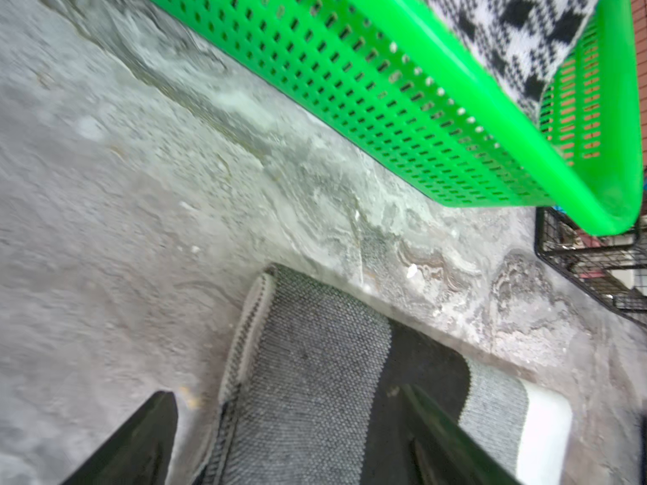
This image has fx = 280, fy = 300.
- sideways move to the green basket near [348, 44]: 0.026 m to the right.
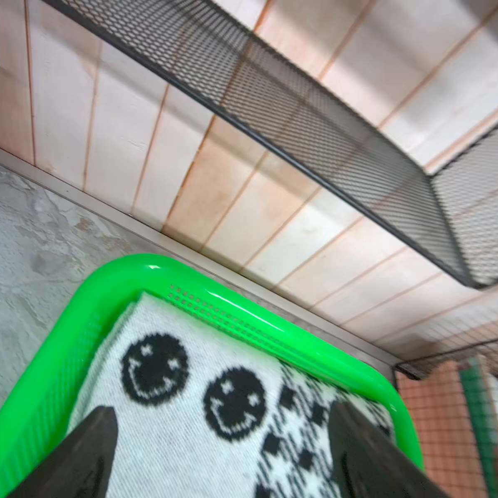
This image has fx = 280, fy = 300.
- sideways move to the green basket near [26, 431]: 0.124 m to the left.
